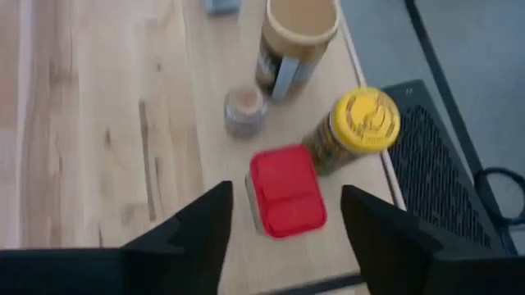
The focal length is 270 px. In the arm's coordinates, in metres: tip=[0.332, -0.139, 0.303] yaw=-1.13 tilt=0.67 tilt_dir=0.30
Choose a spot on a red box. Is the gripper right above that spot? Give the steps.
Red box: at (285, 192)
Where the gripper would land: (266, 211)
Gap right in the image ~ 0.014 m
Gap up in the image ~ 0.013 m
Image right, in the arm's axes = (cos(yaw), sin(yaw)) = (cos(-1.13), sin(-1.13)) = (0.427, -0.904)
Image up, in the arm's axes = (-sin(yaw), cos(yaw)) = (0.904, 0.427)
Move = gap right * image right + gap up * image up = 0.014 * (0.427, -0.904) + 0.013 * (0.904, 0.427) = (0.018, -0.007) m
Target = tip + move = (0.332, -0.139) + (0.018, -0.007) = (0.350, -0.146) m
Length of the move = sqrt(0.018**2 + (-0.007)**2) = 0.019 m
Lined up (within 0.02 m)? 0.019 < 0.02, so yes
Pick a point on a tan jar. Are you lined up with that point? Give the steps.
Tan jar: at (299, 33)
Where the gripper would land: (266, 211)
Gap right in the image ~ 0.022 m
Gap up in the image ~ 0.128 m
Image right, in the arm's axes = (cos(yaw), sin(yaw)) = (cos(-1.13), sin(-1.13)) = (0.427, -0.904)
Image up, in the arm's axes = (-sin(yaw), cos(yaw)) = (0.904, 0.427)
Move = gap right * image right + gap up * image up = 0.022 * (0.427, -0.904) + 0.128 * (0.904, 0.427) = (0.125, 0.035) m
Target = tip + move = (0.332, -0.139) + (0.125, 0.035) = (0.457, -0.104) m
Length of the move = sqrt(0.125**2 + 0.035**2) = 0.130 m
Lined up (within 0.02 m)? 0.130 >= 0.02, so no
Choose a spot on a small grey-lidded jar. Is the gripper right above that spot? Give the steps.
Small grey-lidded jar: at (244, 111)
Where the gripper would land: (266, 211)
Gap right in the image ~ -0.016 m
Gap up in the image ~ 0.087 m
Image right, in the arm's axes = (cos(yaw), sin(yaw)) = (cos(-1.13), sin(-1.13)) = (0.427, -0.904)
Image up, in the arm's axes = (-sin(yaw), cos(yaw)) = (0.904, 0.427)
Move = gap right * image right + gap up * image up = -0.016 * (0.427, -0.904) + 0.087 * (0.904, 0.427) = (0.072, 0.052) m
Target = tip + move = (0.332, -0.139) + (0.072, 0.052) = (0.404, -0.087) m
Length of the move = sqrt(0.072**2 + 0.052**2) = 0.089 m
Lined up (within 0.02 m)? 0.089 >= 0.02, so no
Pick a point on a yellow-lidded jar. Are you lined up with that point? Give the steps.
Yellow-lidded jar: at (360, 123)
Where the gripper would land: (266, 211)
Gap right in the image ~ 0.063 m
Gap up in the image ~ 0.058 m
Image right, in the arm's axes = (cos(yaw), sin(yaw)) = (cos(-1.13), sin(-1.13)) = (0.427, -0.904)
Image up, in the arm's axes = (-sin(yaw), cos(yaw)) = (0.904, 0.427)
Move = gap right * image right + gap up * image up = 0.063 * (0.427, -0.904) + 0.058 * (0.904, 0.427) = (0.079, -0.032) m
Target = tip + move = (0.332, -0.139) + (0.079, -0.032) = (0.411, -0.171) m
Length of the move = sqrt(0.079**2 + (-0.032)**2) = 0.085 m
Lined up (within 0.02 m)? 0.085 >= 0.02, so no
